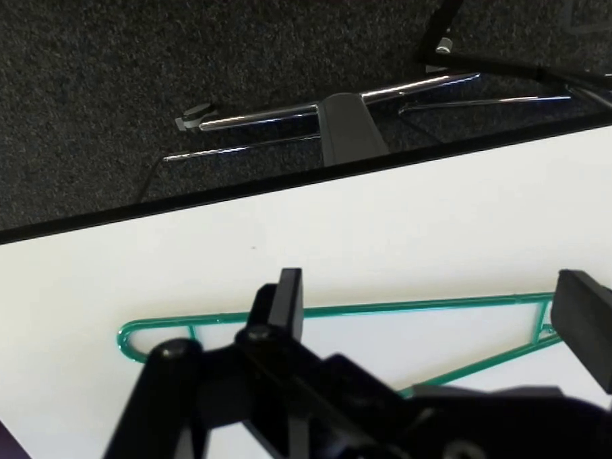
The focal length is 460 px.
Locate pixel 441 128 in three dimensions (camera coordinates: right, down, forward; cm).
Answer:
(31.5, -23.5, 105.3)

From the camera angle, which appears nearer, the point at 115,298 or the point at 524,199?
the point at 524,199

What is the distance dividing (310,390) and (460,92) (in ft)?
3.409

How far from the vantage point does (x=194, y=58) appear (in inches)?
39.24

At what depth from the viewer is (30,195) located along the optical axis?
114.7 cm

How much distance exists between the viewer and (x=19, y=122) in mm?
1061

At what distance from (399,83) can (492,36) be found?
25.6cm

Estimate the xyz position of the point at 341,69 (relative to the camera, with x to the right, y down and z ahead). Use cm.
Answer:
(7.9, -35.2, 101.0)

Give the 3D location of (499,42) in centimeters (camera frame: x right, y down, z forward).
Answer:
(42.7, -41.1, 98.8)

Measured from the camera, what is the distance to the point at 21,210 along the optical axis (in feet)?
3.821

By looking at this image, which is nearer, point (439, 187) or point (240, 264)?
point (439, 187)

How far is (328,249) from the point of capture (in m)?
0.353

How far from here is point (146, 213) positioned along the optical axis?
0.339 metres

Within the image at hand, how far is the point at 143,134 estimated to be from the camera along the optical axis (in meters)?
1.076

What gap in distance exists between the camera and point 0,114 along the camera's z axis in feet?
3.454

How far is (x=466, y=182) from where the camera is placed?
32.7cm

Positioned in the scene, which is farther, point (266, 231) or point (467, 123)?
point (467, 123)

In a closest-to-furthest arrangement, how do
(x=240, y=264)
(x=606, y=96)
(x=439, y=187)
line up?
(x=439, y=187)
(x=240, y=264)
(x=606, y=96)

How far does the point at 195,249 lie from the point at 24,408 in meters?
0.235

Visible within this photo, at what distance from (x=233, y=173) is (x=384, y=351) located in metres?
0.797

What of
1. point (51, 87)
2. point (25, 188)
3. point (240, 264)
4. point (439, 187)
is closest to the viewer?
point (439, 187)

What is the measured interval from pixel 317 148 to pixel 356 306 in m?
0.761

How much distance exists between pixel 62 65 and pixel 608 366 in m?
1.129
